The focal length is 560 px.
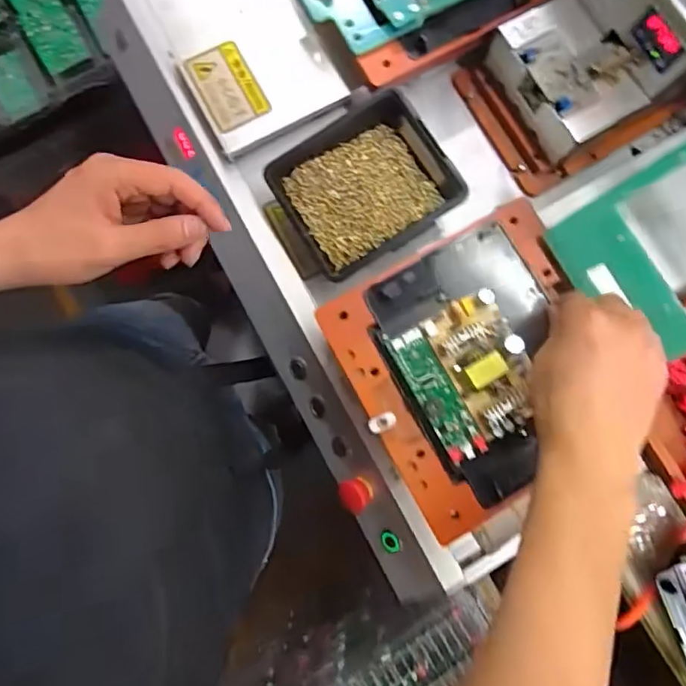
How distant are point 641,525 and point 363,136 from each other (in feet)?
1.67

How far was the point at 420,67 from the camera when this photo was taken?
0.46 metres

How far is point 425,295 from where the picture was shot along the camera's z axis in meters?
0.44

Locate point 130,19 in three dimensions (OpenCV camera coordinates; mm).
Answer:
(-208, -318, 525)

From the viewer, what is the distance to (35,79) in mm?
775

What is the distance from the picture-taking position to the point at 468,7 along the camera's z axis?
0.46 meters

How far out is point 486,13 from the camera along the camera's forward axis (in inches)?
18.07

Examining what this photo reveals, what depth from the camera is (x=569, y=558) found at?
1.055ft

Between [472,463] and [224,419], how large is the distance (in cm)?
22.4

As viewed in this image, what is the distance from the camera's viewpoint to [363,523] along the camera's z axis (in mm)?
516

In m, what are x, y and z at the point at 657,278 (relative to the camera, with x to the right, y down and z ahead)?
(0.228, -0.047, 0.393)

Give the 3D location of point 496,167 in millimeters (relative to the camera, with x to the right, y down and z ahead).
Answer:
(147, -167, 510)

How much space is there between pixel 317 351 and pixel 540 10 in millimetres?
350

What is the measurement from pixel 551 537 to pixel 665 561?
1.238 ft

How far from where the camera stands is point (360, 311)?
44.2cm

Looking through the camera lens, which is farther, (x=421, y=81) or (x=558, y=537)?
(x=421, y=81)

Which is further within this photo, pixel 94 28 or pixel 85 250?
pixel 94 28

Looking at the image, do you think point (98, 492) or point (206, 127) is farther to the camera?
point (206, 127)

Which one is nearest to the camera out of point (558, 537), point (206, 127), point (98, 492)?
point (558, 537)

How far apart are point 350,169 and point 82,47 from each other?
1.718ft

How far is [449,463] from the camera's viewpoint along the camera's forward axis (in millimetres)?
431

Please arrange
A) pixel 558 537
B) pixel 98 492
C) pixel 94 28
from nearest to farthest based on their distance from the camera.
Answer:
1. pixel 558 537
2. pixel 98 492
3. pixel 94 28

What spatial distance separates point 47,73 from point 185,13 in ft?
1.09
